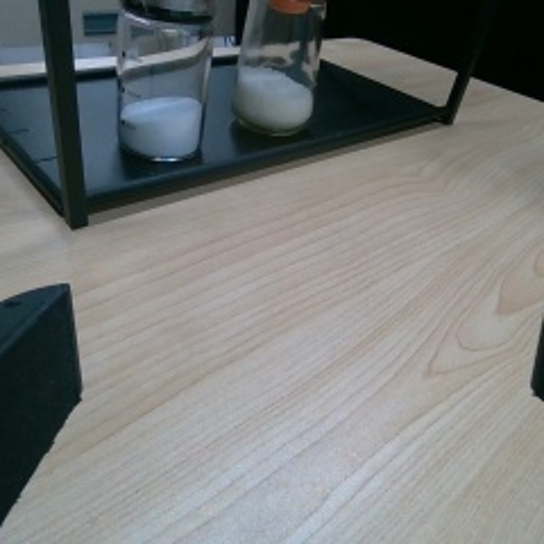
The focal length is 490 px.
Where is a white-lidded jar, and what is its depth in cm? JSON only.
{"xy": [279, 69], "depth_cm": 39.1}
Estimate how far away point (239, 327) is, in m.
0.249
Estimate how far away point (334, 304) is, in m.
0.273
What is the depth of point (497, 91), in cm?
69.9
